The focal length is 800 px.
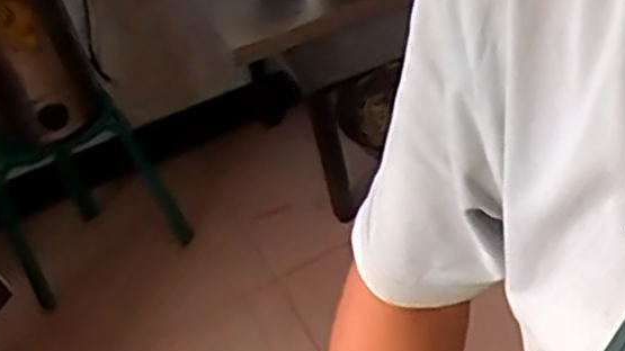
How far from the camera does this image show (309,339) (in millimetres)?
1763

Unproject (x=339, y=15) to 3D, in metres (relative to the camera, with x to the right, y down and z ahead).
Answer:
(0.057, -0.335, 1.654)

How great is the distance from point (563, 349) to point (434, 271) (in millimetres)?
99

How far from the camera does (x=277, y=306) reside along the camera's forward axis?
1.800 m

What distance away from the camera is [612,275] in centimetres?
28.7

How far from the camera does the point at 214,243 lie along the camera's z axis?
75.31 inches

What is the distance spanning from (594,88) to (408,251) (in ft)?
0.535

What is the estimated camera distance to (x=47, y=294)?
1.940 metres

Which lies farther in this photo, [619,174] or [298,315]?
[298,315]

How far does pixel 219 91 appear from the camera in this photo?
223.6 centimetres

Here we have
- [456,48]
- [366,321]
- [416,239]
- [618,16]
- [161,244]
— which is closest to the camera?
[618,16]

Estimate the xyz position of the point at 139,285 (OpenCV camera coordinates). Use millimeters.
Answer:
(-384, 246, 1908)

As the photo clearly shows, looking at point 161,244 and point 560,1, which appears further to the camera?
point 161,244

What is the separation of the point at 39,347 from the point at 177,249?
0.387 meters

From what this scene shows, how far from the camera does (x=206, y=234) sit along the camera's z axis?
1.946 meters

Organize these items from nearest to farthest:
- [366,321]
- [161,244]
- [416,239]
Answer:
[416,239], [366,321], [161,244]

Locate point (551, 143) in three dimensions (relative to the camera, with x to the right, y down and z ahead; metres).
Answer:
(0.088, -0.012, 0.286)

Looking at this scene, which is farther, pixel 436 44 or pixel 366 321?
pixel 366 321

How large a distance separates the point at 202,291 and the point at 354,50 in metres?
0.618

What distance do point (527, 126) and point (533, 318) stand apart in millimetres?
96

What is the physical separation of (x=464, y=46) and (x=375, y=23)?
56.38 inches

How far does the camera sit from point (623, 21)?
251mm

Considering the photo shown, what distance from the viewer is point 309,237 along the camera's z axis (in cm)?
191.9
